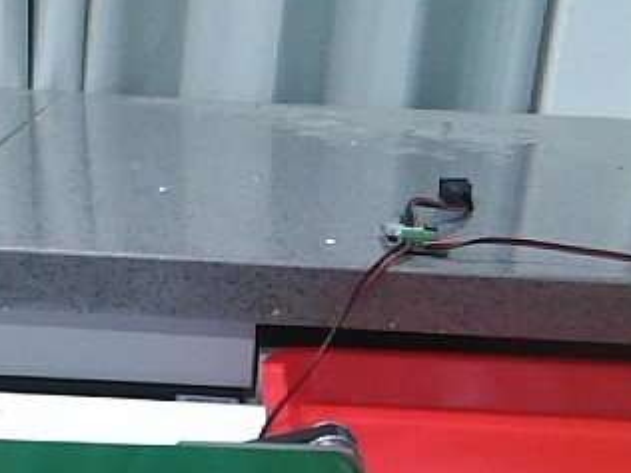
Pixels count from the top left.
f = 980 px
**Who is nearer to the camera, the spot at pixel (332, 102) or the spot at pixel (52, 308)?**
The spot at pixel (52, 308)

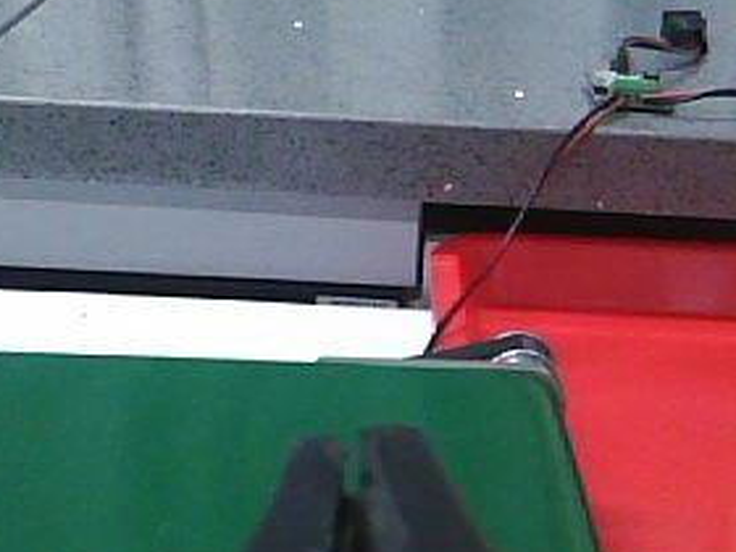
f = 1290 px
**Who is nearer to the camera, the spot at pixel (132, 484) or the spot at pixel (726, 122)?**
The spot at pixel (132, 484)

